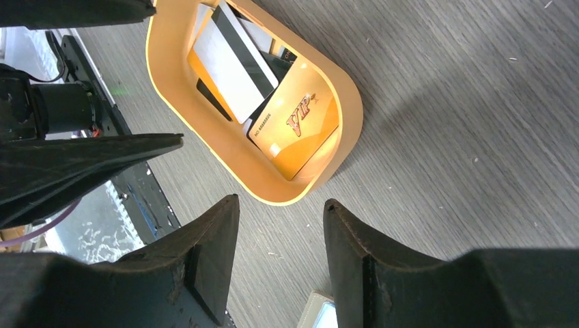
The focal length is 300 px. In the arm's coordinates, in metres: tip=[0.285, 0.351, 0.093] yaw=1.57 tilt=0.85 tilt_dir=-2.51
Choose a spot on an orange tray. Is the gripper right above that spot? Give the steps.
Orange tray: pixel (278, 191)
Spot straight below the gripper: (320, 183)
Error right in the picture: about -0.039 m
Error up in the picture: about -0.014 m
Picture right, in the arm's axes = (cos(yaw), sin(yaw)) = (cos(1.57), sin(1.57)) = (0.001, 1.000)
Picture up, in the arm's axes = (-sin(yaw), cos(yaw)) = (-1.000, 0.001)
Move = error right * picture right + error up * picture up = -0.039 * (0.001, 1.000) + (-0.014) * (-1.000, 0.001) = (0.014, -0.039) m
New position = tip + move = (0.285, 0.351) + (0.014, -0.039) = (0.299, 0.312) m
Length of the move = sqrt(0.014^2 + (-0.039)^2) = 0.041 m
Lined up (within 0.02 m)? 0.041 >= 0.02, so no
